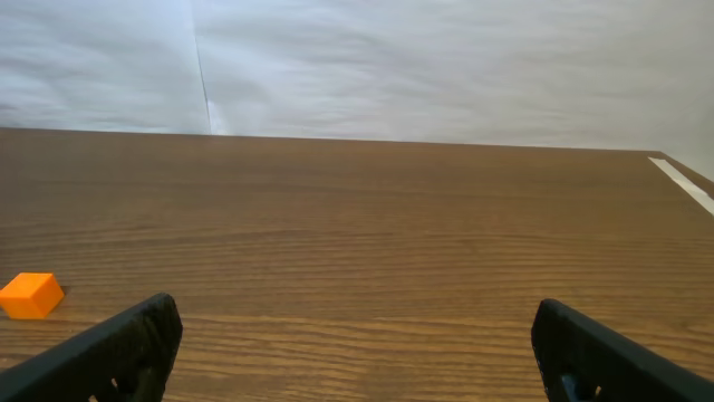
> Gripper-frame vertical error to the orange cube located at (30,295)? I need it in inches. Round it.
Move the gripper 5 inches down.
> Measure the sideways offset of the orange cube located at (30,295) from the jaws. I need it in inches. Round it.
Something like 10 inches to the left.
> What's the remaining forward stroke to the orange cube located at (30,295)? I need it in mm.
Around 140 millimeters to go.
